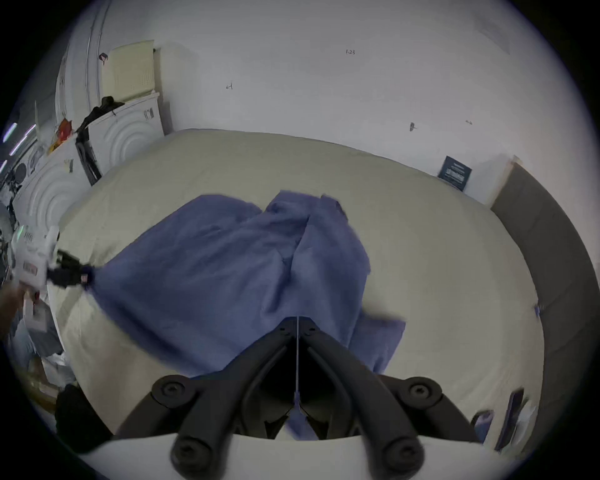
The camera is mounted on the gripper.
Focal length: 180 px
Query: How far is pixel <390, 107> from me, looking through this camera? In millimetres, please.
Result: 579
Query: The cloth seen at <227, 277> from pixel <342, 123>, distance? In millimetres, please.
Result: 830
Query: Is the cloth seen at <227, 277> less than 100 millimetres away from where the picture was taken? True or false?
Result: False.
